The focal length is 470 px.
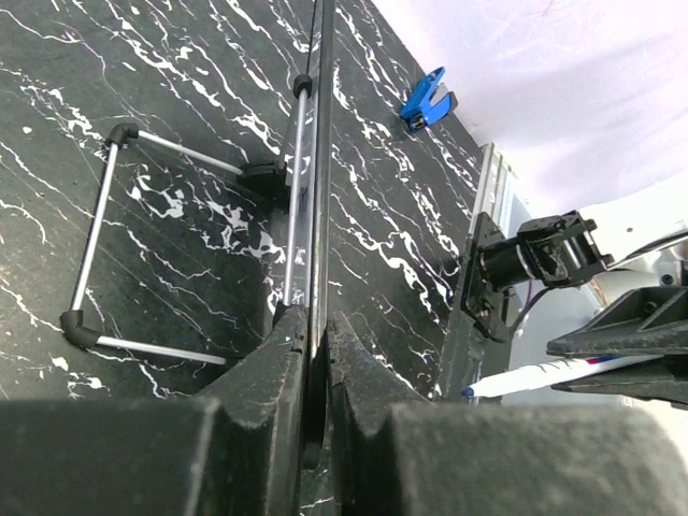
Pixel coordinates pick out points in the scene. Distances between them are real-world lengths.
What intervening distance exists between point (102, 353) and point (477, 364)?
0.432 m

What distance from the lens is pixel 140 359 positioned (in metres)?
0.283

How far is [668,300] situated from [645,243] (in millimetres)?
327

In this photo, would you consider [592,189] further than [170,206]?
Yes

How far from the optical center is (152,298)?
30.2 cm

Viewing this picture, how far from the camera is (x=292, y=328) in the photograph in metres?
0.116

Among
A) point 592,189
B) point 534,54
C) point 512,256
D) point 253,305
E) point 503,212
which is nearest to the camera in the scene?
point 253,305

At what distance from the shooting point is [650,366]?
0.725 feet

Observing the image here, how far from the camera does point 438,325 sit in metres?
0.534

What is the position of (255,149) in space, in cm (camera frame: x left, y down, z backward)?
(8.0, -9.7, -41.6)

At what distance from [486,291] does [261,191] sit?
36.3cm

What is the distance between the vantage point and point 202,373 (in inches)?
12.22

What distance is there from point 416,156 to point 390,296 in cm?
23.4

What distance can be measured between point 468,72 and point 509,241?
0.312 m

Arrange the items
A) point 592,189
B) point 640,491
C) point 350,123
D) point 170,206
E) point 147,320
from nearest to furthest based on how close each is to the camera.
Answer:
point 640,491 → point 147,320 → point 170,206 → point 350,123 → point 592,189

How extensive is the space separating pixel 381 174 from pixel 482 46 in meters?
0.335

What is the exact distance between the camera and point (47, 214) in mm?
272

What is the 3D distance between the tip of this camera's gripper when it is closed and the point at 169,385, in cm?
18.6

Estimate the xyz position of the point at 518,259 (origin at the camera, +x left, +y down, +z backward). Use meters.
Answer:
(-0.224, 0.002, -0.607)

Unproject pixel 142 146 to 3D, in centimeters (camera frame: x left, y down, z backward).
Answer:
(14.8, -8.2, -33.4)

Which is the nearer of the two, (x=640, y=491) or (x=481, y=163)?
(x=640, y=491)

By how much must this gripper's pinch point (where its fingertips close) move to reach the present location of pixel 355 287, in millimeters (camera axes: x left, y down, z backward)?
(-20, 9, -303)

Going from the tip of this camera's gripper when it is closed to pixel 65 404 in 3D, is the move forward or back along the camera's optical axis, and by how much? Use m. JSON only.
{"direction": "back", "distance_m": 0.117}

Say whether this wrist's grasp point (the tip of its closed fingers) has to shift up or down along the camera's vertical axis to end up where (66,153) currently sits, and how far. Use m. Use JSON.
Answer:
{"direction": "up", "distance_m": 0.087}

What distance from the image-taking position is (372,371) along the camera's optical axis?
9.1 centimetres

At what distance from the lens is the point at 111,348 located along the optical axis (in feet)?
0.897

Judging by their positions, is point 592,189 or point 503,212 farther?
point 592,189
